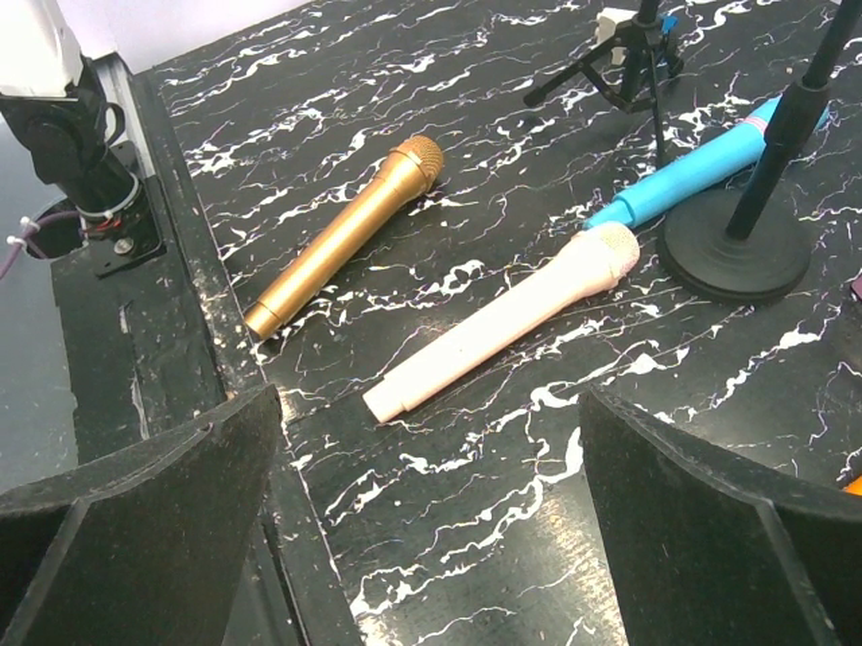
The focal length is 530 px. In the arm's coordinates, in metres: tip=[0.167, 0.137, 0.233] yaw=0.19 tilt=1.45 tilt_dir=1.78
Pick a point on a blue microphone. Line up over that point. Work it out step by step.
Blue microphone: pixel (741, 147)
Spot straight below the gripper: (479, 551)
Gap right in the image ≈ 0.234 m
Gap up in the image ≈ 0.300 m
Image right, in the arm's axes = (cos(yaw), sin(yaw)) = (cos(0.19), sin(0.19)) = (0.982, 0.189)
Image up, in the arm's axes = (-sin(yaw), cos(yaw)) = (-0.189, 0.982)
Move = gap right * image right + gap up * image up = 0.234 * (0.982, 0.189) + 0.300 * (-0.189, 0.982) = (0.173, 0.339) m
Goal = tip + move = (0.167, 0.137) + (0.173, 0.339) = (0.340, 0.476) m
Distance to move = sqrt(0.173^2 + 0.339^2) = 0.381 m
Lined up to begin with (within 0.02 m)? 0.381 >= 0.02, so no
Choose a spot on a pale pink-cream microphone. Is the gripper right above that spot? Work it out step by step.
Pale pink-cream microphone: pixel (600, 255)
Spot straight below the gripper: (479, 551)
Gap right in the image ≈ 0.100 m
Gap up in the image ≈ 0.192 m
Image right, in the arm's axes = (cos(yaw), sin(yaw)) = (cos(0.19), sin(0.19)) = (0.982, 0.189)
Image up, in the arm's axes = (-sin(yaw), cos(yaw)) = (-0.189, 0.982)
Move = gap right * image right + gap up * image up = 0.100 * (0.982, 0.189) + 0.192 * (-0.189, 0.982) = (0.062, 0.207) m
Goal = tip + move = (0.167, 0.137) + (0.062, 0.207) = (0.229, 0.344) m
Distance to move = sqrt(0.062^2 + 0.207^2) = 0.216 m
Lined up (within 0.02 m)? 0.216 >= 0.02, so no
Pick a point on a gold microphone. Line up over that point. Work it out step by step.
Gold microphone: pixel (411, 167)
Spot straight below the gripper: (479, 551)
Gap right in the image ≈ -0.043 m
Gap up in the image ≈ 0.313 m
Image right, in the arm's axes = (cos(yaw), sin(yaw)) = (cos(0.19), sin(0.19)) = (0.982, 0.189)
Image up, in the arm's axes = (-sin(yaw), cos(yaw)) = (-0.189, 0.982)
Move = gap right * image right + gap up * image up = -0.043 * (0.982, 0.189) + 0.313 * (-0.189, 0.982) = (-0.101, 0.299) m
Goal = tip + move = (0.167, 0.137) + (-0.101, 0.299) = (0.066, 0.436) m
Distance to move = sqrt((-0.101)^2 + 0.299^2) = 0.316 m
Lined up to begin with (within 0.02 m)? 0.316 >= 0.02, so no
